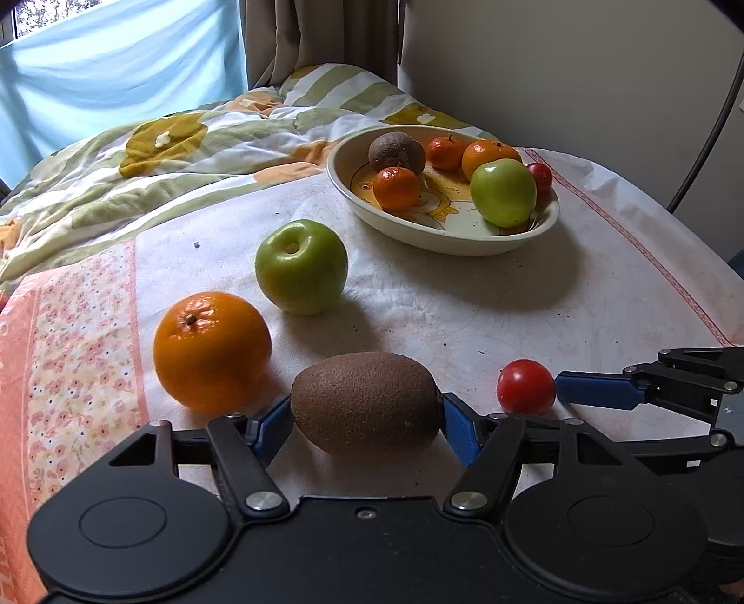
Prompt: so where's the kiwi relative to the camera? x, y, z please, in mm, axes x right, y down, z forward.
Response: [0, 29, 125]

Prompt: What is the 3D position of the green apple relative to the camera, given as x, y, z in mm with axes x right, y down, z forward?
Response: [-34, -29, 176]

